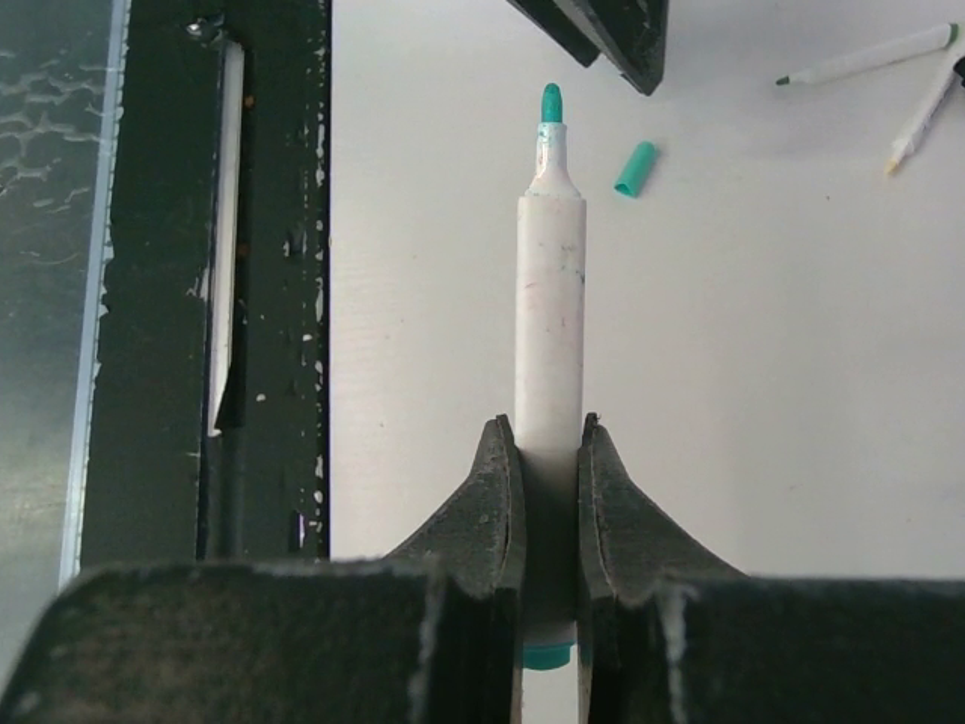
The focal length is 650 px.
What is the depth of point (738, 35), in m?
0.384
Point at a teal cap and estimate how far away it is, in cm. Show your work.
Pixel: (640, 165)
Edges: (624, 195), (650, 143)
Size in pixels = √((650 − 624)² + (195 − 143)²) = 58 px
Actual size ≈ 3.4 cm
Depth = focal length × actual size / size in pixels = 650 × 3.4 / 58 = 38.1 cm
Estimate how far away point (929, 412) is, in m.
0.331
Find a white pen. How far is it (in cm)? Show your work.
Pixel: (928, 41)
Edges: (792, 84), (957, 31)
Size in pixels = √((957 − 792)² + (84 − 31)²) = 173 px
Actual size ≈ 10.4 cm
Depth = focal length × actual size / size in pixels = 650 × 10.4 / 173 = 39.1 cm
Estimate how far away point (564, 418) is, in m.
0.118
